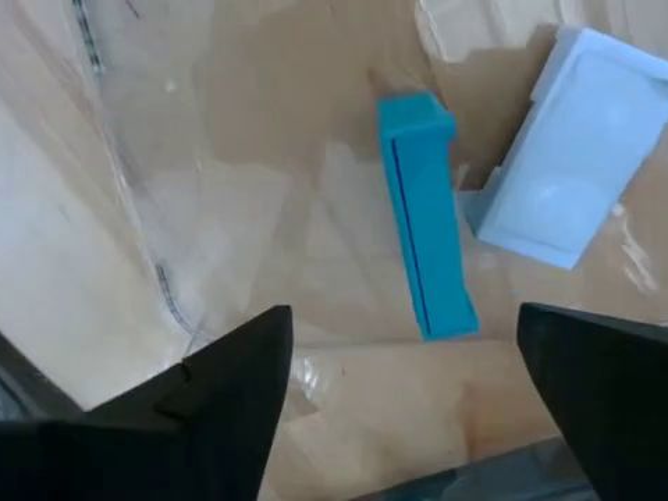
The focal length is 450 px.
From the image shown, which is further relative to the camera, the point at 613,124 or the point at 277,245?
the point at 277,245

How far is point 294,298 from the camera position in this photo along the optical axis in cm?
16.9

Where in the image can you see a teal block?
(422,221)

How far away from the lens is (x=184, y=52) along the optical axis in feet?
0.423

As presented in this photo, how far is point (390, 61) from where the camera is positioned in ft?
0.417

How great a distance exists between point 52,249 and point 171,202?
4.8 centimetres

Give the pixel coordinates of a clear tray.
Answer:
(148, 238)

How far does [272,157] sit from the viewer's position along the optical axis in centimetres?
14.3

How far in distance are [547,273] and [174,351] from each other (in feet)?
0.478

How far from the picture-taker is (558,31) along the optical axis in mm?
119

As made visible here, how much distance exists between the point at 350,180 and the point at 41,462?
0.117 meters

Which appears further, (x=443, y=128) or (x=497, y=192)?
(x=497, y=192)

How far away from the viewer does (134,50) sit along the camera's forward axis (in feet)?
0.425

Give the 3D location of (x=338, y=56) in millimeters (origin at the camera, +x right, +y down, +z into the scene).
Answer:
(2, -54, 127)

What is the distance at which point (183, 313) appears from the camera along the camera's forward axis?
17.4 cm

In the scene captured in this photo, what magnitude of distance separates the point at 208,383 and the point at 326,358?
117 millimetres

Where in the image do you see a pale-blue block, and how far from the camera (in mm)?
(579, 146), 118 mm

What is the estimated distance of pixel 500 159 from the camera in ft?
0.457

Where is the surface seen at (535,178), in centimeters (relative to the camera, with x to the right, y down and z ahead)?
(5.6, -2.0, 12.3)

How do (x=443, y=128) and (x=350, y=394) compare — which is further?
(x=350, y=394)
